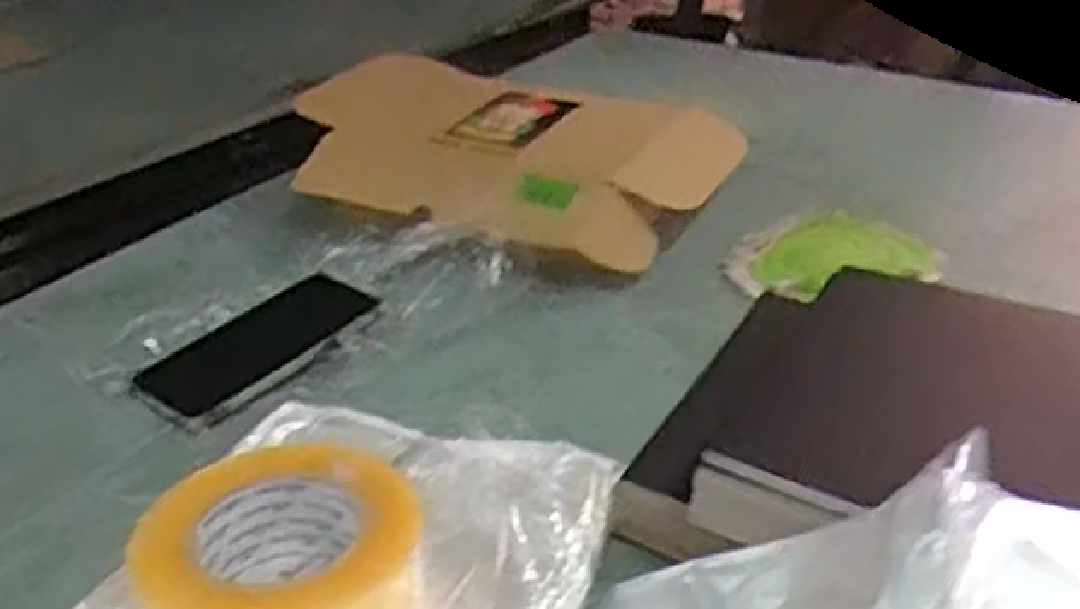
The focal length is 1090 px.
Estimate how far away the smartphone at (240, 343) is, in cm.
75.8
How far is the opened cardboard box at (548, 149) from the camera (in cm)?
93.7
